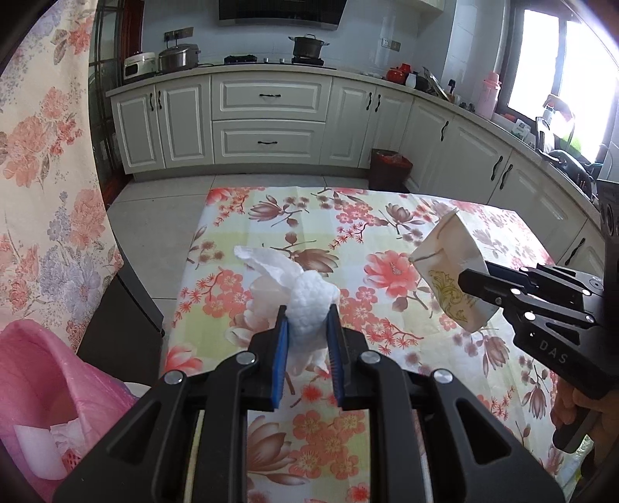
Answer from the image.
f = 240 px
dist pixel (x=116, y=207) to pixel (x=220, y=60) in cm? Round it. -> 131
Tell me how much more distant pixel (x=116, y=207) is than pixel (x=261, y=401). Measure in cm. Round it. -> 118
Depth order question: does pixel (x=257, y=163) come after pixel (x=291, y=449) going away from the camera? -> Yes
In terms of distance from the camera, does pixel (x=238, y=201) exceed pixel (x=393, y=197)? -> No
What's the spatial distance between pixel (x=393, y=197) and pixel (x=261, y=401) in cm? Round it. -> 42
